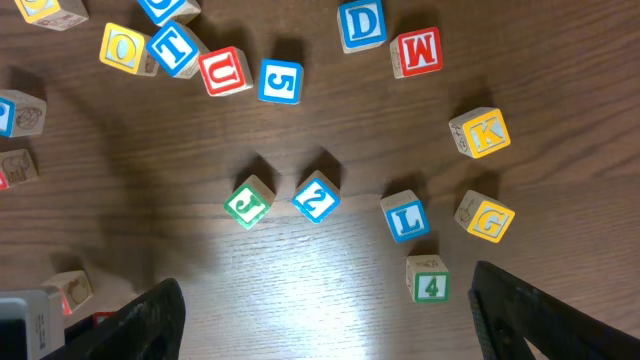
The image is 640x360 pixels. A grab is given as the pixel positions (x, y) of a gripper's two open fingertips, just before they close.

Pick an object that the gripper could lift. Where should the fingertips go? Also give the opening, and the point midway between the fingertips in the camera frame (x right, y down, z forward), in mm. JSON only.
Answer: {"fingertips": [[469, 238], [492, 184]], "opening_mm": 53, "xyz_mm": [146, 30, 287]}

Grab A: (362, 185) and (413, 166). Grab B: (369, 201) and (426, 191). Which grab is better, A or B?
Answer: B

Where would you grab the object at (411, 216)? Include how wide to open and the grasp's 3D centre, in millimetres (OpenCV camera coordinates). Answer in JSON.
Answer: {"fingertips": [[373, 222], [429, 200]], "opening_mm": 52, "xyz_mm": [75, 29, 289]}

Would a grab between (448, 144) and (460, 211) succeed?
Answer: No

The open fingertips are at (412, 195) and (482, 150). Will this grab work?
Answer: No

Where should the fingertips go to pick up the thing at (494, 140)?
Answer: [[436, 153], [510, 106]]

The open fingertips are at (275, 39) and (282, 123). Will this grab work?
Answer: Yes

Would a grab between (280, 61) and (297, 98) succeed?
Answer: No

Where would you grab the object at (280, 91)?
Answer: [[282, 122], [289, 42]]

